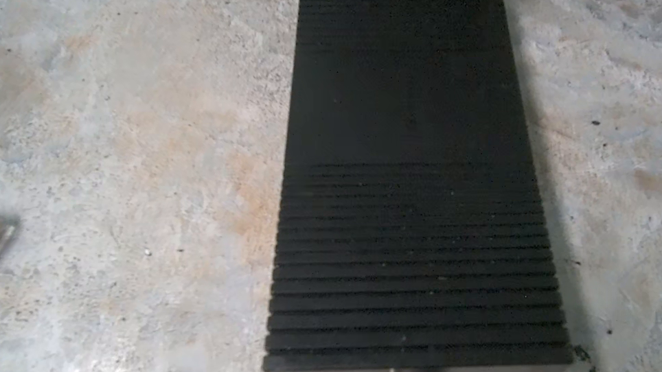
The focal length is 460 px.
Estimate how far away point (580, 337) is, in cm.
12.8
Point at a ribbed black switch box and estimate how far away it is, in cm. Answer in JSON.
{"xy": [412, 264], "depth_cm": 10.9}
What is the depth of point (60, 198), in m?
0.14
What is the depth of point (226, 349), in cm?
12.5
